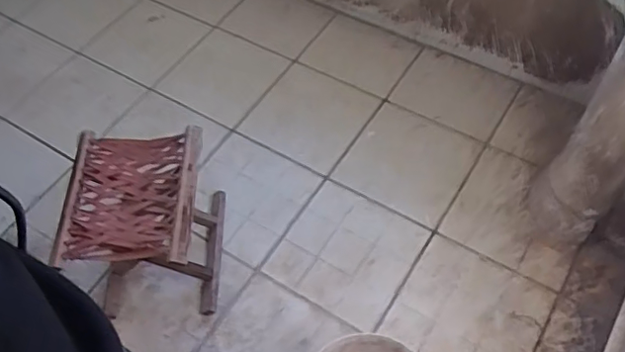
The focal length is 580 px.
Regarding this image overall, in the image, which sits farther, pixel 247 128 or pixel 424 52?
pixel 247 128

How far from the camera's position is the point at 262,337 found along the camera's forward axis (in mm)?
1284

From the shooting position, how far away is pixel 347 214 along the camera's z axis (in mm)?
1452

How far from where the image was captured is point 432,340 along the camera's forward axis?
4.186ft

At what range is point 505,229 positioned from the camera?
1382 mm

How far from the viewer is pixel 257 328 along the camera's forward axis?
51.95 inches

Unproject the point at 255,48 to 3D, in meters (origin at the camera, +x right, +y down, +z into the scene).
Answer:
(-0.185, -0.412, 1.872)

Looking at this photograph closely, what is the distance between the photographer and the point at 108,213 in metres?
1.148

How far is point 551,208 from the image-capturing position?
4.334 feet

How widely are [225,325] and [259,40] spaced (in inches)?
37.86

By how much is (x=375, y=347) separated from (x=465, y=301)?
322 millimetres

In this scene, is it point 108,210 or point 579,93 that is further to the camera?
point 579,93

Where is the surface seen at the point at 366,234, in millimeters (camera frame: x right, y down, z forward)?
(132, 145, 1418)

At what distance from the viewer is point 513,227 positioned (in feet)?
4.521

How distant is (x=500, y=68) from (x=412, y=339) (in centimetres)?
84.7

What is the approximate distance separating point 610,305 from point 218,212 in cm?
94.5

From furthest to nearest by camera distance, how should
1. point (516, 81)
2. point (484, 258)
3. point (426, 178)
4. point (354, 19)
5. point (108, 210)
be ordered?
point (354, 19) → point (516, 81) → point (426, 178) → point (484, 258) → point (108, 210)

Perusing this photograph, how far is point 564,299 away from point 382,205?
1.546 ft

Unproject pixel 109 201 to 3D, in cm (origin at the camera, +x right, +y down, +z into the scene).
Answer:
(-42.1, 5.2, 119.6)

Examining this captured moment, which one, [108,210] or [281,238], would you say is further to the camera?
[281,238]

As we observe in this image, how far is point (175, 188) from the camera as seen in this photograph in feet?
3.858

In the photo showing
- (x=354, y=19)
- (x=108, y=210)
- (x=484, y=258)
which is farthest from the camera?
(x=354, y=19)

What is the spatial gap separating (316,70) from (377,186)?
0.478m
